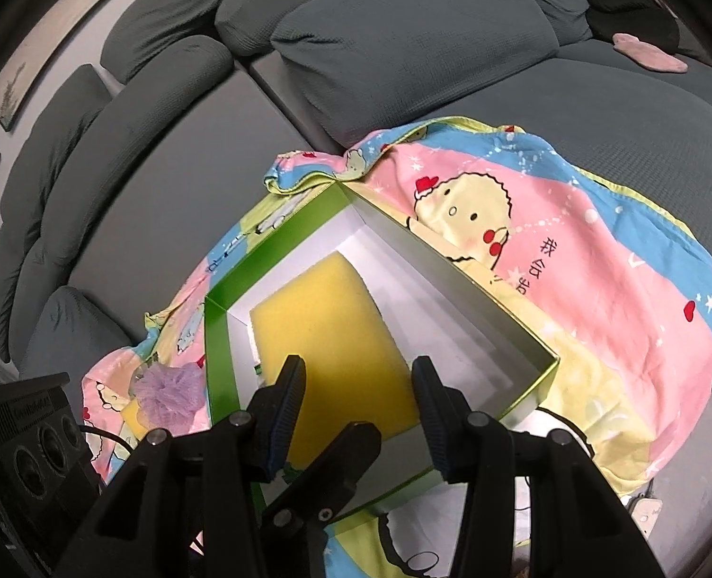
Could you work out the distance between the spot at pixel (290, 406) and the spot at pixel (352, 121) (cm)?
51.1 centimetres
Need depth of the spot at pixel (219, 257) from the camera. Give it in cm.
58.4 centimetres
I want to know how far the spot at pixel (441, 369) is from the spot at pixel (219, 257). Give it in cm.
54.1 centimetres
